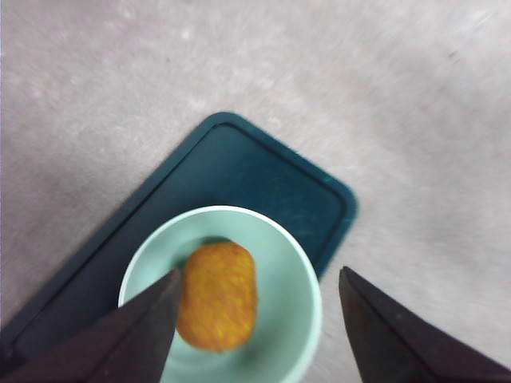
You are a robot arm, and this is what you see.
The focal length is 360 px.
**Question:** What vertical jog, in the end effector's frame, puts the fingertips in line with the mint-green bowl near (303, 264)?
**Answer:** 5.9 centimeters down

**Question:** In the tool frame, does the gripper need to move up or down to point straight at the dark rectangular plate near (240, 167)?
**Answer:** down

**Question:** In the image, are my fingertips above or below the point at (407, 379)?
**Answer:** above

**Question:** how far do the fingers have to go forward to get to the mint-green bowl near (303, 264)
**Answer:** 10.5 centimeters

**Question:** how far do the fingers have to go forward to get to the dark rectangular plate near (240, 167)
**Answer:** 20.6 centimeters

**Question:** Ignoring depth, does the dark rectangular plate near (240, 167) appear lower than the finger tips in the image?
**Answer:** no

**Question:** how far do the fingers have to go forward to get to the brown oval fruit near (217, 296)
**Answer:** 8.8 centimeters

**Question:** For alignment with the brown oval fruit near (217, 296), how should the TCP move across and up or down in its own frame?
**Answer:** 2.9 centimeters to the left and 7.2 centimeters down

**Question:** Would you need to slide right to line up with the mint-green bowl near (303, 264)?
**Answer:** yes

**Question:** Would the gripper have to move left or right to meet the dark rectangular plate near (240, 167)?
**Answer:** left

